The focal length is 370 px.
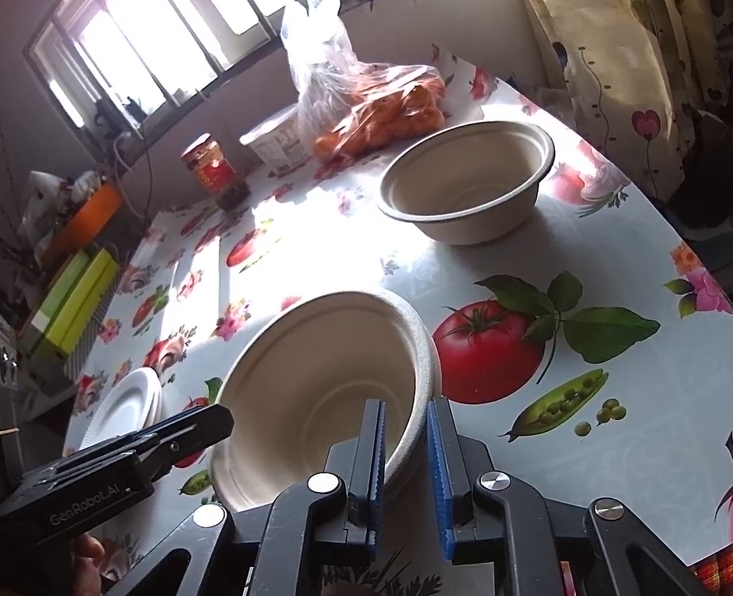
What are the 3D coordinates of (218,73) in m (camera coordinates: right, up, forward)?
(-0.331, 0.485, 0.655)

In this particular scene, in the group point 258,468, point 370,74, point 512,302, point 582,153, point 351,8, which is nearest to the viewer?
point 258,468

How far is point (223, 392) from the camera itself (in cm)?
19.4

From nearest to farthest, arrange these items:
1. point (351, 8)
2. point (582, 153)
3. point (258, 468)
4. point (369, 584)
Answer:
point (369, 584) < point (258, 468) < point (582, 153) < point (351, 8)

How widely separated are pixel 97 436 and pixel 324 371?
0.35 meters

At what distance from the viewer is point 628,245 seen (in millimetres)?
185

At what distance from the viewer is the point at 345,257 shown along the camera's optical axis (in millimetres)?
327

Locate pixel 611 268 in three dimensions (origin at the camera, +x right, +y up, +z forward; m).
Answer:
(0.143, 0.019, 0.184)

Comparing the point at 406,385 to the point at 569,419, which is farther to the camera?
the point at 406,385

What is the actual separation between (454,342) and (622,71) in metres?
0.43

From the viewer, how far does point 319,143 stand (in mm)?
499

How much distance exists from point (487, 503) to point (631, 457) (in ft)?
0.34

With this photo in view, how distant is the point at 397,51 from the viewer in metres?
0.60

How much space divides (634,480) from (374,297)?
15.0cm

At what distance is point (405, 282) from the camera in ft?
0.87

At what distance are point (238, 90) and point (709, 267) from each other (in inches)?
38.10

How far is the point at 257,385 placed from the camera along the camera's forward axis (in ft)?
0.67

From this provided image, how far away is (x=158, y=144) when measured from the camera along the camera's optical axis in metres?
0.74

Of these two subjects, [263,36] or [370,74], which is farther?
[263,36]

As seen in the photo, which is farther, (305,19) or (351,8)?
(351,8)

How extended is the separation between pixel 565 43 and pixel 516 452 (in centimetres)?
50.0

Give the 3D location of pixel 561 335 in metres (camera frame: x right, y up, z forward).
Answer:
(0.102, -0.019, 0.177)

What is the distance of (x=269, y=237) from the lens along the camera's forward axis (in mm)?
441
